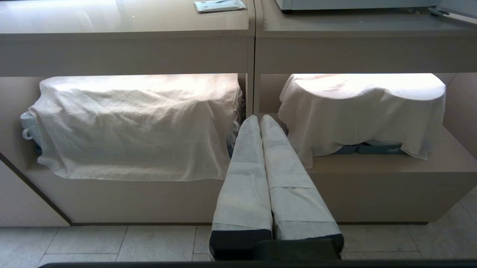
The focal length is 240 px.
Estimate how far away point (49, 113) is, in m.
0.838
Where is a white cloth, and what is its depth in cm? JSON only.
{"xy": [343, 109], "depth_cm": 79.1}
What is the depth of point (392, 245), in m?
1.081
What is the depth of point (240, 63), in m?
0.576
